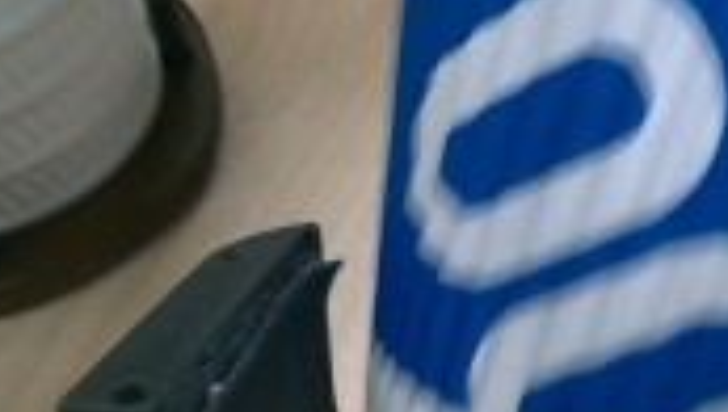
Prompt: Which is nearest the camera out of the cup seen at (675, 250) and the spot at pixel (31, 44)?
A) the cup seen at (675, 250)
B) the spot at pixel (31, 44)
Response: A)

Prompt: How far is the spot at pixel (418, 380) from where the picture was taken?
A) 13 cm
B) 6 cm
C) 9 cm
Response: C)

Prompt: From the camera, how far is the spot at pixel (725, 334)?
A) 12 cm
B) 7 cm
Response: B)

